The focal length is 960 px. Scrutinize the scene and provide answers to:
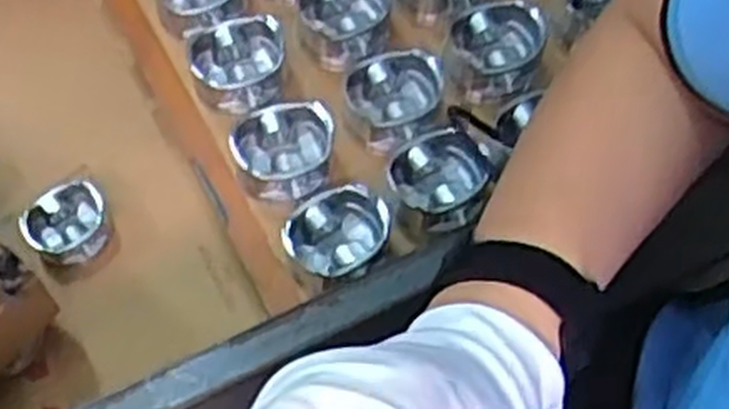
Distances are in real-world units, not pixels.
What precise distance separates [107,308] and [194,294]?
8.2cm

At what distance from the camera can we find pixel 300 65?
77.1 centimetres

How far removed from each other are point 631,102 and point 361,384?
21.2cm

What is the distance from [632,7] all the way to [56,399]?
623 mm

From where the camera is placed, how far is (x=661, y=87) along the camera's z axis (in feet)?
1.44

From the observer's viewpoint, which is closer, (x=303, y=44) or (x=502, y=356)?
(x=502, y=356)

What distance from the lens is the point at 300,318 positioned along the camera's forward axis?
451 millimetres

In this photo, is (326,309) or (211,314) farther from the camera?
(211,314)

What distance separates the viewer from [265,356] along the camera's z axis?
44.1 cm

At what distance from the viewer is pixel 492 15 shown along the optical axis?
30.29 inches

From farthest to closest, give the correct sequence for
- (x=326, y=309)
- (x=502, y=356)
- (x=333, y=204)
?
(x=333, y=204)
(x=326, y=309)
(x=502, y=356)

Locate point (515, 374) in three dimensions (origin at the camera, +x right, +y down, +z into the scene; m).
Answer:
(0.054, 0.061, 0.344)

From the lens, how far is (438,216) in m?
0.69

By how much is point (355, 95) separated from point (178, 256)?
0.861 ft

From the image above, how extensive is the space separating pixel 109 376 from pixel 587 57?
0.58m

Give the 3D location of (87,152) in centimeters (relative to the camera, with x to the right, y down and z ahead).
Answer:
(-27.9, -5.2, 94.9)

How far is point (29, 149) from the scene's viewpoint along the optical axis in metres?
0.94

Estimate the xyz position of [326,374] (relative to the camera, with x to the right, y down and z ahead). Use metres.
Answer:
(-0.012, 0.054, 0.302)

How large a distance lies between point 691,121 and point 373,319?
16.8 centimetres

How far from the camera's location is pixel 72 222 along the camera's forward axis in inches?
34.42

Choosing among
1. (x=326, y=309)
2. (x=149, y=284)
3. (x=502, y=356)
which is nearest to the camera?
(x=502, y=356)

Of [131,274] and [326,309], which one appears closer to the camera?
[326,309]

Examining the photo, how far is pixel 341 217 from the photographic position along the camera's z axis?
0.69m
